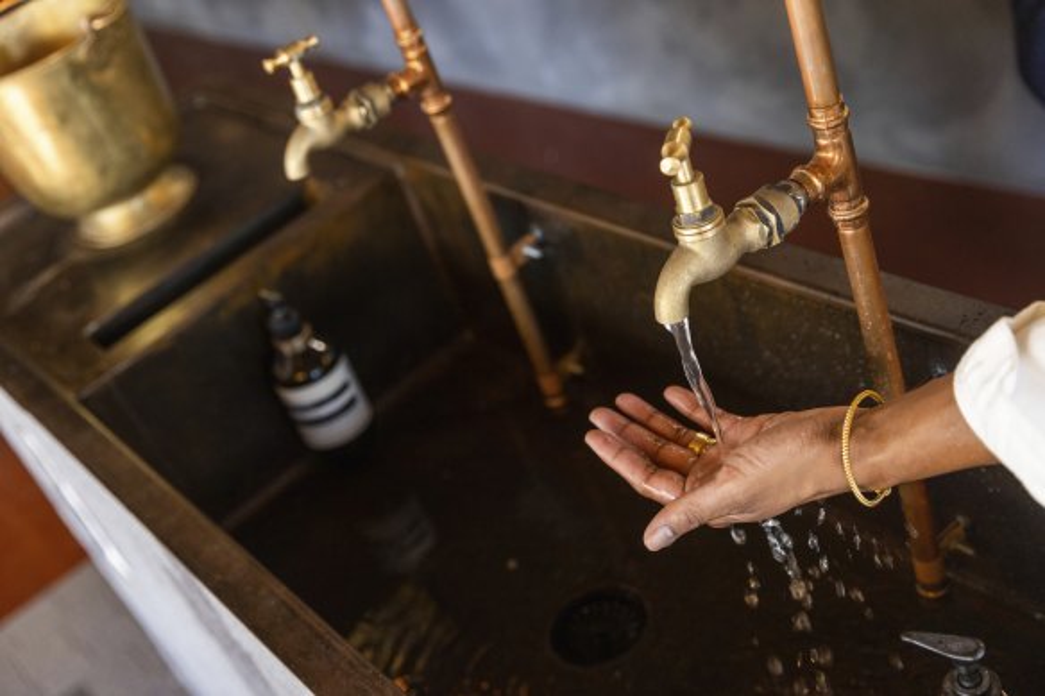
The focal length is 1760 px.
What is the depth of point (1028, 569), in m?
1.355
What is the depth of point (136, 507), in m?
1.447
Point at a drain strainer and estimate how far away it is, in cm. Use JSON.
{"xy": [598, 627], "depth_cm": 152.3}
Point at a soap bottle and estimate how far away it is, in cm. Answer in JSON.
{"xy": [314, 380], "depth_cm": 169.6}
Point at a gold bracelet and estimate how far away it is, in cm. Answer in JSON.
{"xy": [847, 449], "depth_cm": 117.3}
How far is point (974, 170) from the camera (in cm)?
201.4
